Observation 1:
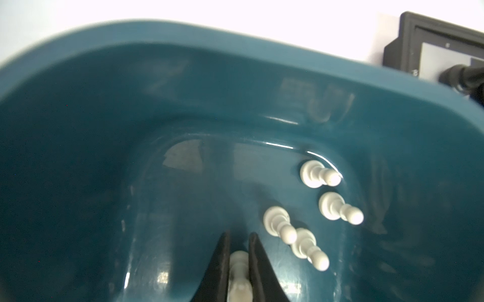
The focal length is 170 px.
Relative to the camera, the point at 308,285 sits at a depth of 105 millimetres.
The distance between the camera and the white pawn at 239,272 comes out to 83 millimetres.
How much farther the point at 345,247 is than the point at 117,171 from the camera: 22 millimetres.
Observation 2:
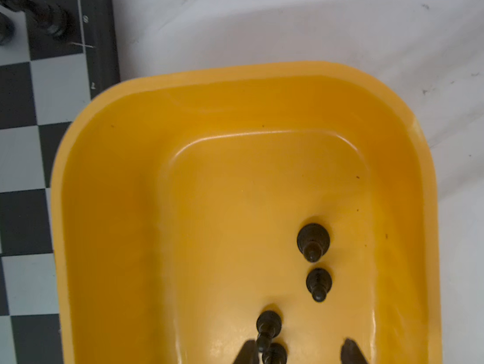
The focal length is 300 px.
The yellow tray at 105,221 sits 167 millimetres from the camera.
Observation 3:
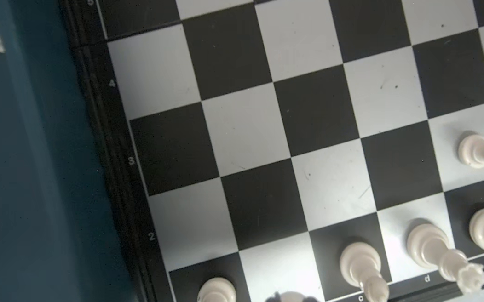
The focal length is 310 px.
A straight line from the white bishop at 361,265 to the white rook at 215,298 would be 69 millimetres long.
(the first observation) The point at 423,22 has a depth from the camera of 103 millimetres.
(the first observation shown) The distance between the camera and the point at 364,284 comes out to 99 millimetres.
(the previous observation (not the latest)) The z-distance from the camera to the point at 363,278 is 167 millimetres.
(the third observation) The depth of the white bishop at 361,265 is 138 millimetres.
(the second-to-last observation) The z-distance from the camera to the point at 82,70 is 195 millimetres.
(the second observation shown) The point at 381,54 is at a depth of 163 millimetres.
